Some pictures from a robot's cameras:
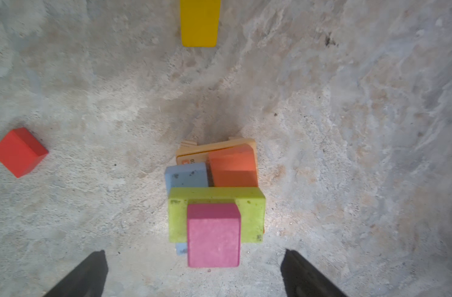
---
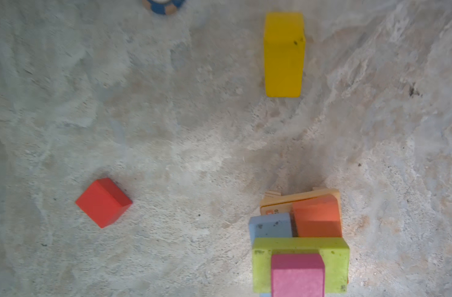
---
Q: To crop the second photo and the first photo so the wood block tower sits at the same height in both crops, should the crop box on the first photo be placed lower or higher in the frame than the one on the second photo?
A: higher
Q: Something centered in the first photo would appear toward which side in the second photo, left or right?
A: right
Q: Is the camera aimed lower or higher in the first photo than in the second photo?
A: lower
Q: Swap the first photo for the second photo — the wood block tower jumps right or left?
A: right
